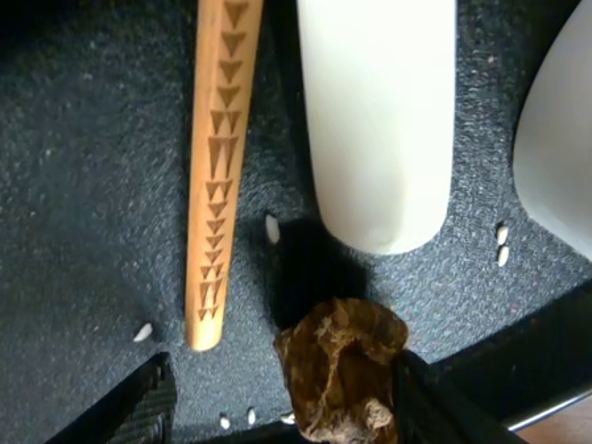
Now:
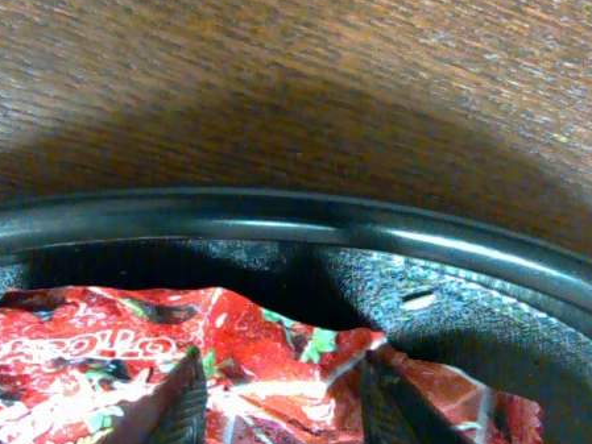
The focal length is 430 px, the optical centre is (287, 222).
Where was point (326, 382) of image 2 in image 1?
out of view
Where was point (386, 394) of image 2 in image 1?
on the gripper
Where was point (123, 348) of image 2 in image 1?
out of view
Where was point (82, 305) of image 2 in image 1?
out of view
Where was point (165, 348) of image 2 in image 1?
out of view
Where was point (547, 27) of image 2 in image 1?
out of view
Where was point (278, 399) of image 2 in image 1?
out of view
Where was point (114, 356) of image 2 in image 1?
out of view
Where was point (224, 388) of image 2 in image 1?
out of view
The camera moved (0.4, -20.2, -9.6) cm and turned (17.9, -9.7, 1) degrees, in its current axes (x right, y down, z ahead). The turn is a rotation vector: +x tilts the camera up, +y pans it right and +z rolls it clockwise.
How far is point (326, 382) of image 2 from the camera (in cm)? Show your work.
In image 1: out of view, so can't triangulate
Estimated depth ~ 8.8 cm
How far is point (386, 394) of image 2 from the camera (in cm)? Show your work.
In image 1: it moves with the camera, so can't triangulate
Estimated depth ~ 7.3 cm
